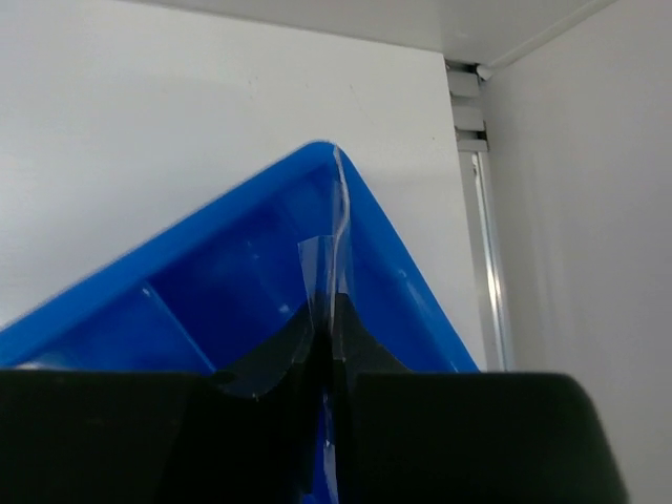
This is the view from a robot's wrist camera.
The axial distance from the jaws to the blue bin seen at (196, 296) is 4 cm.
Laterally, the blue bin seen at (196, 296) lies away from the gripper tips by 7 cm left.
